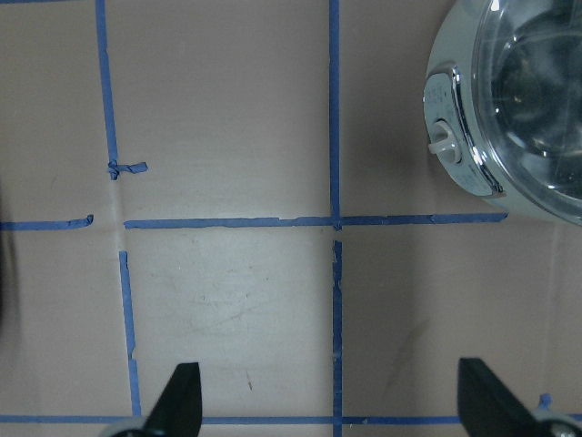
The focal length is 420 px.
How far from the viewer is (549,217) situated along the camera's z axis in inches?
12.97

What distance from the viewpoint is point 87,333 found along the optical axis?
0.491m

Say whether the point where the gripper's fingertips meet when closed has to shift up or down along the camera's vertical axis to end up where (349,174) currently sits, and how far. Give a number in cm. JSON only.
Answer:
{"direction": "up", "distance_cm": 10.5}

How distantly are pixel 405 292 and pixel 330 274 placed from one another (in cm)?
8.6

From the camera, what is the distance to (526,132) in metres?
0.396

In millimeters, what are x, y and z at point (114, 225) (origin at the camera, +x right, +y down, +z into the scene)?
(-202, 8, 469)

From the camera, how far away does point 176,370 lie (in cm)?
13.9

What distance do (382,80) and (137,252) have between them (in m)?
0.325

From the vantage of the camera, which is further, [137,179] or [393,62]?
[137,179]

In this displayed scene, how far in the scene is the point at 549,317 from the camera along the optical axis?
0.469 metres

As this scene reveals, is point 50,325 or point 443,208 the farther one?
point 50,325

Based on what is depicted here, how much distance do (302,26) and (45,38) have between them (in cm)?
26.9

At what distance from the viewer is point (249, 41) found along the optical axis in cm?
43.2

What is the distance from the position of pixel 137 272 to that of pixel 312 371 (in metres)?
0.231

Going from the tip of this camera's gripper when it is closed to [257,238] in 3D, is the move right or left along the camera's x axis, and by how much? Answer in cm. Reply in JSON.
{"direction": "left", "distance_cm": 5.3}

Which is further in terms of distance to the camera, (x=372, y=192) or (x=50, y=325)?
(x=50, y=325)

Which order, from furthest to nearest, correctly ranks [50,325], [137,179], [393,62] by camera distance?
[50,325] → [137,179] → [393,62]

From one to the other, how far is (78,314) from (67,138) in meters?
0.201

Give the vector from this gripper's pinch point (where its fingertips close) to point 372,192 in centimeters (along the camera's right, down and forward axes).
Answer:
(7.2, -8.6, 29.4)

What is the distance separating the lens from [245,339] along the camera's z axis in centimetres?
48.6

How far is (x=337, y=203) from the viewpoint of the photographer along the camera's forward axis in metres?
0.457

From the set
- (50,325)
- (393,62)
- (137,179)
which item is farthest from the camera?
(50,325)

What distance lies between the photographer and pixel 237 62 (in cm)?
43.6

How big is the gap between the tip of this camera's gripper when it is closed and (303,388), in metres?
0.362

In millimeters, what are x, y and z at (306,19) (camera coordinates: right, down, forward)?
(12, -201, 426)

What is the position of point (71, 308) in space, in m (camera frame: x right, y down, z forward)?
(-0.259, 0.105, 0.487)

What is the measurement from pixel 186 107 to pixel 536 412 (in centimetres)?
52.6
